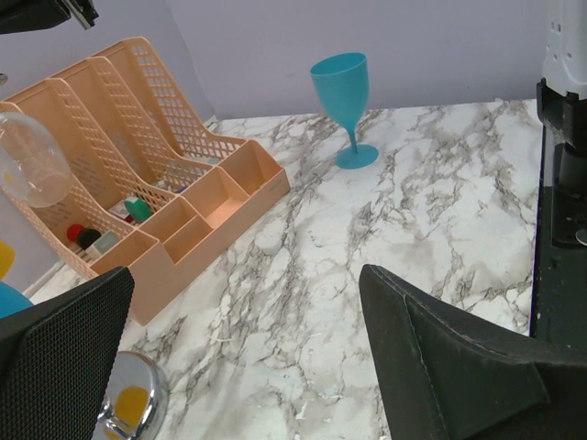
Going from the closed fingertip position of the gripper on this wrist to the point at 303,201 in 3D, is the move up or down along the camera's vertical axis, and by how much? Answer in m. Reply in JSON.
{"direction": "up", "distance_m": 0.051}

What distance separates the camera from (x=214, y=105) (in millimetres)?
1058

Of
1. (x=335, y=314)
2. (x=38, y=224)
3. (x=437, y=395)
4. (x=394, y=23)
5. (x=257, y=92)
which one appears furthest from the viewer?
(x=257, y=92)

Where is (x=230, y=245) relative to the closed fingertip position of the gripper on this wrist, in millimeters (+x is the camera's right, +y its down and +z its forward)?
(-79, 18, 454)

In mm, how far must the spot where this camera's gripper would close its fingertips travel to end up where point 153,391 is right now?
339

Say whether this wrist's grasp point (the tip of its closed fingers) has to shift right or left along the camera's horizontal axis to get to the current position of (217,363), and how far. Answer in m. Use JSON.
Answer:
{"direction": "left", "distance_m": 0.068}

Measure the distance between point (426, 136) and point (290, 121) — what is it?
31.5 cm

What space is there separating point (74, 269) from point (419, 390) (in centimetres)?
68.6

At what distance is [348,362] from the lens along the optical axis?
0.405m

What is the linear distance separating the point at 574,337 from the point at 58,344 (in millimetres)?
423

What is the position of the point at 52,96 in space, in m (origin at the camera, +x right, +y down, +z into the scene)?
(-0.405, -0.208, 0.636)

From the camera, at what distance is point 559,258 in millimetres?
439

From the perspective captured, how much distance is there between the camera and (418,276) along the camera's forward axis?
1.534 feet

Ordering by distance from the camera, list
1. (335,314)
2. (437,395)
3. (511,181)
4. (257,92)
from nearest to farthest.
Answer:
(437,395)
(335,314)
(511,181)
(257,92)

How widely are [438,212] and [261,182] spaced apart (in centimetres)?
30.4

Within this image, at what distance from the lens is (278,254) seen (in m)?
0.560

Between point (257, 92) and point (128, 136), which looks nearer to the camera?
point (128, 136)

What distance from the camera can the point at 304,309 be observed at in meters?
0.472

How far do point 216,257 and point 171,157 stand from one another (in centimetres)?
25.5

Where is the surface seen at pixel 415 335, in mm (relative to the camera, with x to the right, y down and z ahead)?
(30, 29, 100)

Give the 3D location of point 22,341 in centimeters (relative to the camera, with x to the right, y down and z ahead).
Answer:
(-5.6, 2.5, 7.7)

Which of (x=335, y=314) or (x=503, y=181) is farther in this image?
(x=503, y=181)

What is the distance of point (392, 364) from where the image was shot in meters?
0.117

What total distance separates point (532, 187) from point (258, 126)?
576mm

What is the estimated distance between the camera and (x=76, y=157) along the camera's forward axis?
685mm

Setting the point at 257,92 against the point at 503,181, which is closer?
the point at 503,181

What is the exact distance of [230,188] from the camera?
0.637 m
